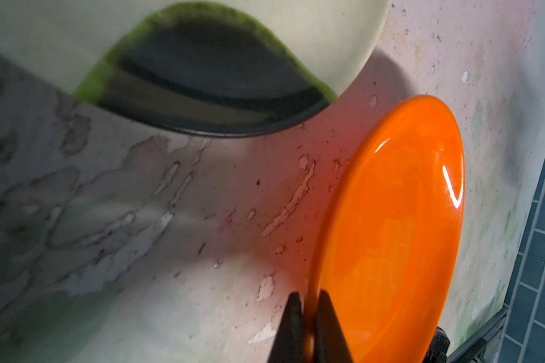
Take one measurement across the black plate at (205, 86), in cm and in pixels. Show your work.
Actual size ≈ 6.7 cm
Opposite edges: (115, 44), (326, 106)
Size in pixels = √((326 − 115)² + (106 − 44)²) = 220 px
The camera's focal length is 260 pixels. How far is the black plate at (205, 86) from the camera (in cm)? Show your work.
Depth = focal length × actual size ÷ size in pixels = 260 × 6.7 ÷ 220 = 7.9 cm
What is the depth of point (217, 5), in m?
0.084
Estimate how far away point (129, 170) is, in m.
0.080
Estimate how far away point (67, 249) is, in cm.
7.4
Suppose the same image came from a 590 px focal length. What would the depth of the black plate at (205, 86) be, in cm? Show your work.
Depth = focal length × actual size ÷ size in pixels = 590 × 6.7 ÷ 220 = 18.0 cm
